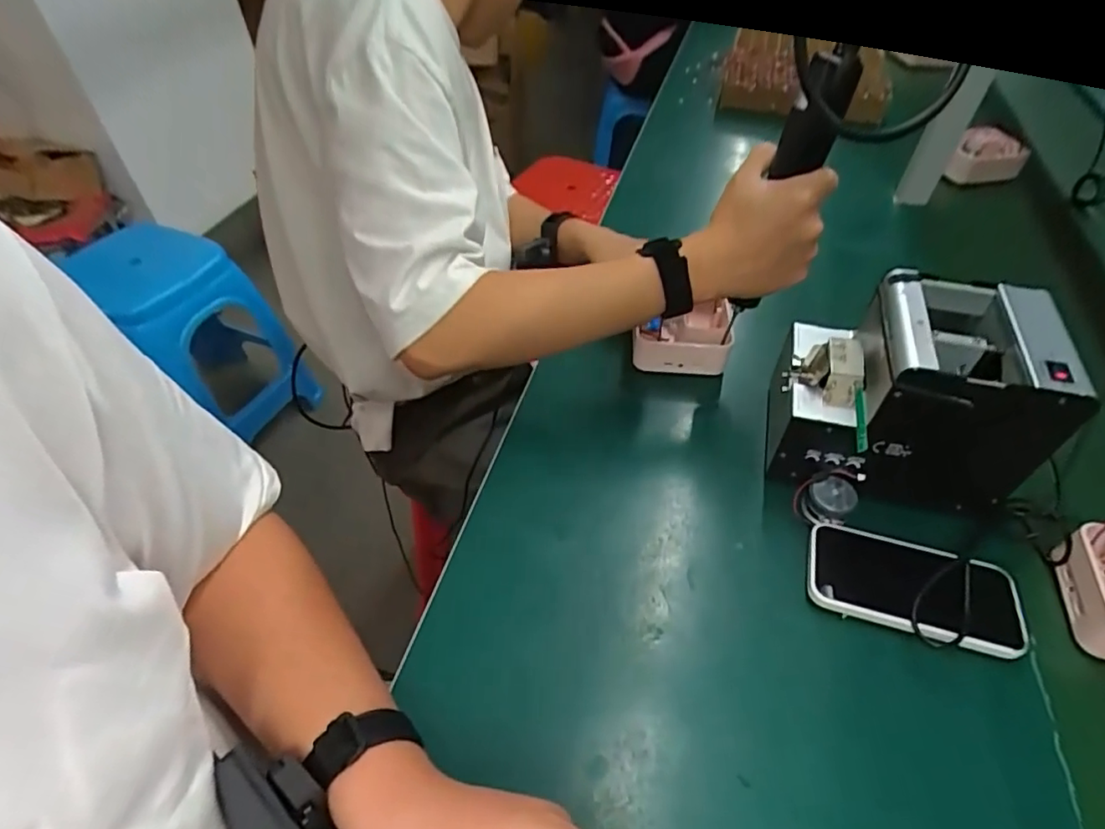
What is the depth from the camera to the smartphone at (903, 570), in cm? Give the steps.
Edges: (806, 563), (1025, 622)
Actual size parallel to the image plane ≈ 17.1 cm
Apparent size = √((1025 - 806)² + (622 - 563)²) = 227 px
Focal length ≈ 570 px
Distance from the camera = focal length · actual size / apparent size = 570 · 17.1 / 227 = 42.9 cm
